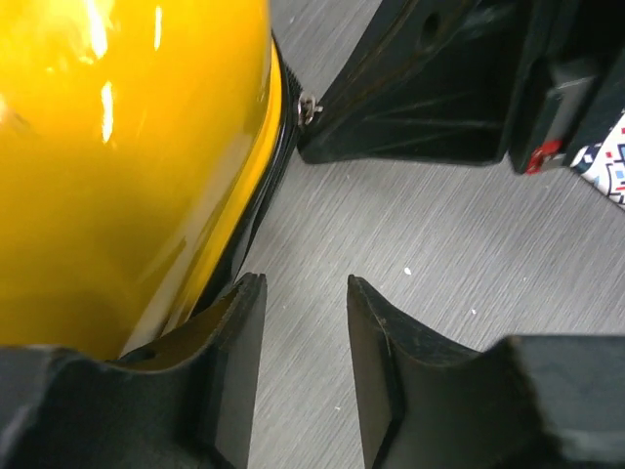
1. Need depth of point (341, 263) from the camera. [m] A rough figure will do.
0.28 m
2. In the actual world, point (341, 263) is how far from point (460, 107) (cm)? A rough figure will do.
17 cm
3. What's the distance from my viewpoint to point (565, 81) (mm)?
99 mm
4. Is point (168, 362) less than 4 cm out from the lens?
nope
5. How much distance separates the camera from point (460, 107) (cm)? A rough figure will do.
13 cm
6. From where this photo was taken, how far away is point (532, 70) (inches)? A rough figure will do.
4 in
